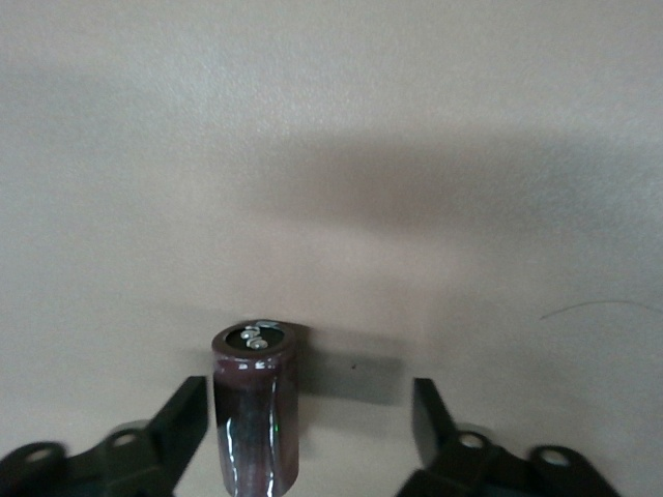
For the electrolytic capacitor at (257, 415) versus pixel (369, 460), the deeper object is pixel (369, 460).
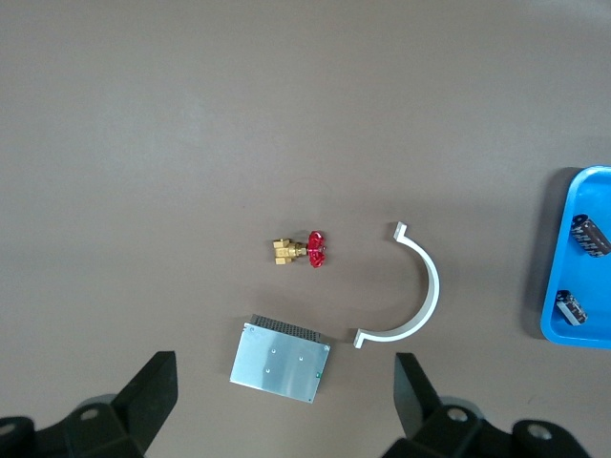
For pixel (218, 412) versus the capacitors at (591, 236), the deeper object is pixel (218, 412).
